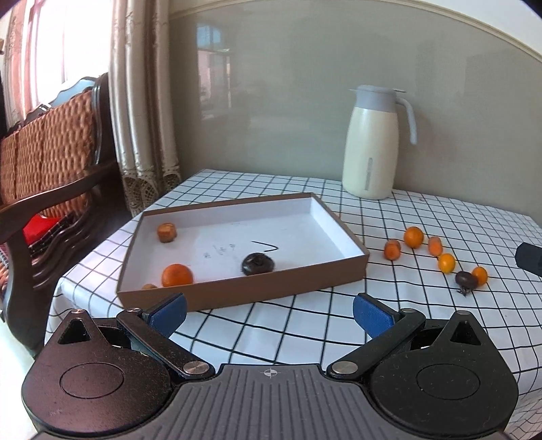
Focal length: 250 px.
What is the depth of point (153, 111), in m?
0.63
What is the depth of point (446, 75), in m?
0.44
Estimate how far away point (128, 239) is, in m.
0.42
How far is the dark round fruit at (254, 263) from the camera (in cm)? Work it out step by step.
True span ~ 4.2 cm
Edge pixels: (241, 265), (273, 261)
Apparent span = sqrt((273 - 241)**2 + (265 - 261)**2) = 32 px
Distance = focal length * true span / apparent span = 250 * 4.2 / 32 = 32.8 cm
